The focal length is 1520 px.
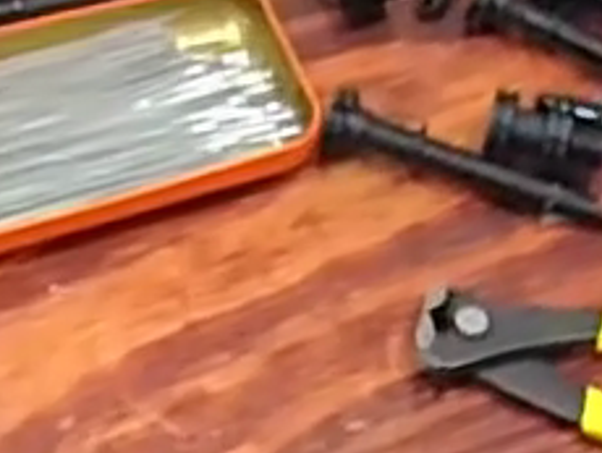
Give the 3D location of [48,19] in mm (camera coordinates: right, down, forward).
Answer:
(-82, -67, 500)

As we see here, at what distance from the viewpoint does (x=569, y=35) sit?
1.654ft

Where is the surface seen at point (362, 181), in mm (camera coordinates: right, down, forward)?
(19, -14, 480)

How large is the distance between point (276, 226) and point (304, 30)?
9.1 cm

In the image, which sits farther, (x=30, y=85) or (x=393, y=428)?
(x=30, y=85)

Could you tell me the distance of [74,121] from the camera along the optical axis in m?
0.489

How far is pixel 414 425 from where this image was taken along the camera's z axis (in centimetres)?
42.6

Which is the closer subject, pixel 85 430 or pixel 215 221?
pixel 85 430

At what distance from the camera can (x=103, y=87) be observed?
0.495 metres

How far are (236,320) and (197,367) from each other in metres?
0.019

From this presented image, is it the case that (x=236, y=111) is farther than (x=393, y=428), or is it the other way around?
(x=236, y=111)

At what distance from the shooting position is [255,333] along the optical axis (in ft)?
1.466

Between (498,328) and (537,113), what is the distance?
0.252 ft

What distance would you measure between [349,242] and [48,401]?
0.100 metres

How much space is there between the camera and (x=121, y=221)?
470 mm

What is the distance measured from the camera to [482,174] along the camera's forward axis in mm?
476

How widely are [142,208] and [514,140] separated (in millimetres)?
116

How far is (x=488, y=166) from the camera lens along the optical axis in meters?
0.474

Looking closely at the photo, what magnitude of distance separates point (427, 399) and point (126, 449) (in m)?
0.083

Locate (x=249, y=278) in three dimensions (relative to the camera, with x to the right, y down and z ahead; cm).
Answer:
(-1.5, 1.5, 45.9)

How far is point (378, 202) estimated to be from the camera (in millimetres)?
476
